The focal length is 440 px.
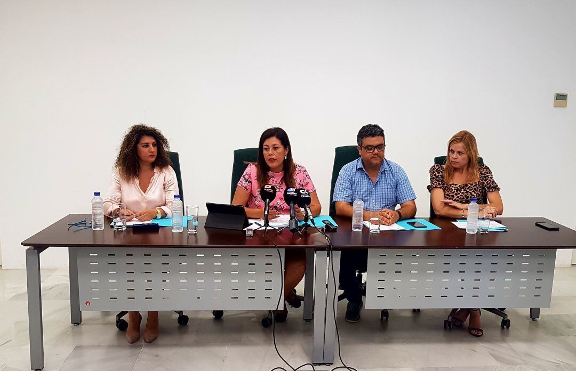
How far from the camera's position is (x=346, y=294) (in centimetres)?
282

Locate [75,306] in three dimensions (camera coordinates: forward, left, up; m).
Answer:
(2.70, 1.31, -0.75)

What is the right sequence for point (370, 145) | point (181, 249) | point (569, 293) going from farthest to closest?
point (569, 293) > point (370, 145) > point (181, 249)

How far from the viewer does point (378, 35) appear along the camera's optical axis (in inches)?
143

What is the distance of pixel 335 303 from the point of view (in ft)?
7.39

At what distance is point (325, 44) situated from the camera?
3.62 metres

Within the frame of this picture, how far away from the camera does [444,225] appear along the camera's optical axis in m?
2.56

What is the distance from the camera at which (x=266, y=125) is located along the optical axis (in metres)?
3.71

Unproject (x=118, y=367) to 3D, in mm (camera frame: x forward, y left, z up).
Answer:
(2252, 871, -934)

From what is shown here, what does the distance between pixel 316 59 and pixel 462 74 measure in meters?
1.27

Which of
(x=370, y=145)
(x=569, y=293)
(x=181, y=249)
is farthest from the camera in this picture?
(x=569, y=293)

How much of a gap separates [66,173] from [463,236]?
3.14 meters

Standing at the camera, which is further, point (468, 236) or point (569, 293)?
point (569, 293)

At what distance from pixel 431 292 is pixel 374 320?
0.62 metres

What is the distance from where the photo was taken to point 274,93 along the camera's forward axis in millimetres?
3664

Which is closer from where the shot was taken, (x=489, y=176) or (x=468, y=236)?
(x=468, y=236)

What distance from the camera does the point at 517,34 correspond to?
3.72 meters

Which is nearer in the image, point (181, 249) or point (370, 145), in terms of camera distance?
point (181, 249)

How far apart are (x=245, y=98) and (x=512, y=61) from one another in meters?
2.31

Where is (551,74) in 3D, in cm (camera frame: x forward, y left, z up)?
(378, -227, 96)

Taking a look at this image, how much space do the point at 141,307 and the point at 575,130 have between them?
3.83 metres

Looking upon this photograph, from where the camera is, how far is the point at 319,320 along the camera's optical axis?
2234mm

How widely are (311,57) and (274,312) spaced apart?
2079 mm
